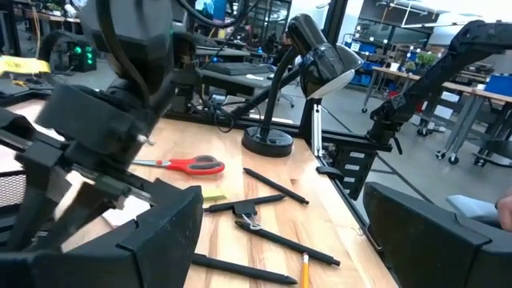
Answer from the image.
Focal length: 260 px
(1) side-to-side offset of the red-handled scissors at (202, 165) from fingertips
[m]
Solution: left by 0.114 meters
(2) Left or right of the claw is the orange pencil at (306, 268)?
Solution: right
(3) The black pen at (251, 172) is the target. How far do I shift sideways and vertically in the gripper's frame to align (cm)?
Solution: left by 2.4 centimeters / down by 15.9 centimeters
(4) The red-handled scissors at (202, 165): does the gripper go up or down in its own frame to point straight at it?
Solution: down
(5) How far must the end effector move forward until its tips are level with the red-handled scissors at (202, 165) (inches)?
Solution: ~13.2 inches
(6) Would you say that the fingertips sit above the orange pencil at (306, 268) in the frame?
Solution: yes
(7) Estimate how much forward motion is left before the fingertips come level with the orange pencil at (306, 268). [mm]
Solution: ~139 millimeters
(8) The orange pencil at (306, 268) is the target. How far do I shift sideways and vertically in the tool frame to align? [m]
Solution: right by 0.046 meters / down by 0.181 meters
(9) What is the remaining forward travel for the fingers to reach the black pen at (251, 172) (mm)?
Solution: ~351 millimeters
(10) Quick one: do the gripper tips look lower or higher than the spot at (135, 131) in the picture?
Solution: lower
